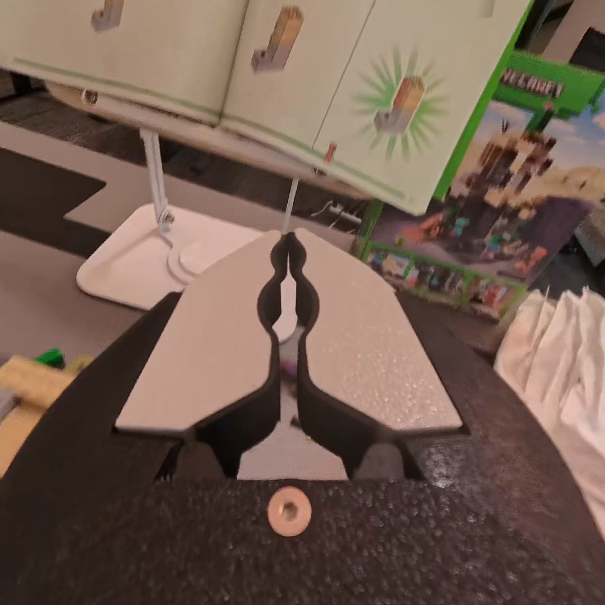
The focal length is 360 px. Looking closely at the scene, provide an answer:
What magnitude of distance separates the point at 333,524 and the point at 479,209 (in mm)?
385

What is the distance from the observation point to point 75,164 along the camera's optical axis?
0.475 metres

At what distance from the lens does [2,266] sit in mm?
341

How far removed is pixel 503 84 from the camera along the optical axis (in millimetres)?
292

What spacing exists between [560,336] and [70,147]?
684mm

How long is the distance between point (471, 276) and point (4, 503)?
0.441 metres

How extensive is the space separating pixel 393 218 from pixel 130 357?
355 millimetres

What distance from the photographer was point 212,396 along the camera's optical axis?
71 mm

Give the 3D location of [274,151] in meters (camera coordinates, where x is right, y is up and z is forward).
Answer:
(-0.021, 0.115, 0.258)

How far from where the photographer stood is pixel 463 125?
258 millimetres

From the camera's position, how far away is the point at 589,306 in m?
0.431

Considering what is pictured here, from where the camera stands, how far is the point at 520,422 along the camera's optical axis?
0.228 ft

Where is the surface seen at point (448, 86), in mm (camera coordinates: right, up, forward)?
(104, 155, 244)

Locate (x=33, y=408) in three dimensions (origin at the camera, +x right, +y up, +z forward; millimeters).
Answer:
(-139, -53, 189)

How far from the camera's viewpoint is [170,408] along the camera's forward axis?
0.069 meters

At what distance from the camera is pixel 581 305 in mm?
435
